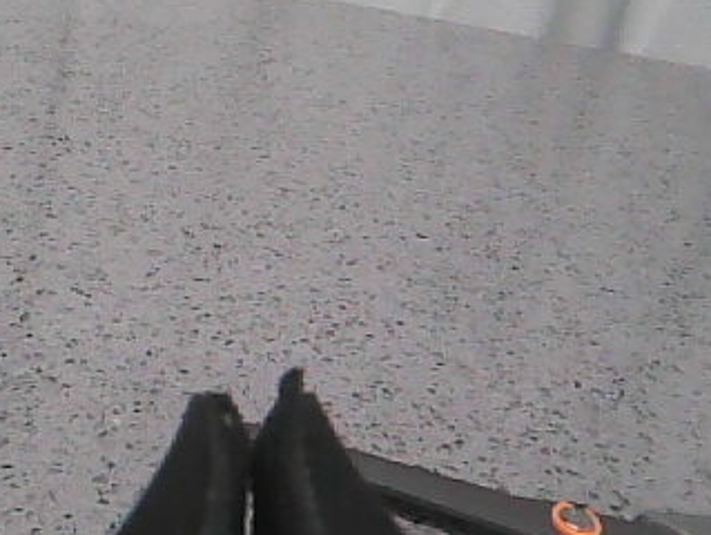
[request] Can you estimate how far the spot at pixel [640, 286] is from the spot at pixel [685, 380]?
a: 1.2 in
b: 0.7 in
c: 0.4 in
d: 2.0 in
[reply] d
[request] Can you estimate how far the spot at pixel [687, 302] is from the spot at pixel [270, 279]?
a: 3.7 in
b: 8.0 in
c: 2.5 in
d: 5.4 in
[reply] d
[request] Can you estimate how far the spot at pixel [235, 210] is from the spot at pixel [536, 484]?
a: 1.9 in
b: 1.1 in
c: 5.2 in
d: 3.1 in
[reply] c
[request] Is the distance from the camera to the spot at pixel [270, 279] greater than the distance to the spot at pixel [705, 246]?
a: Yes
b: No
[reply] b
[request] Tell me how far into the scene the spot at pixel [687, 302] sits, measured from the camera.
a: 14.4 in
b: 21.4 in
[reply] a
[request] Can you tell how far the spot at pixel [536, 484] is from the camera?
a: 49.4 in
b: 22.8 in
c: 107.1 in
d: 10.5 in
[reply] d
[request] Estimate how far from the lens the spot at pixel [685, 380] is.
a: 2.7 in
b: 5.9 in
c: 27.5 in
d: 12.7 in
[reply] d
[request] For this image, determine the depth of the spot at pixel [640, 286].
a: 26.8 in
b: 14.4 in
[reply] b
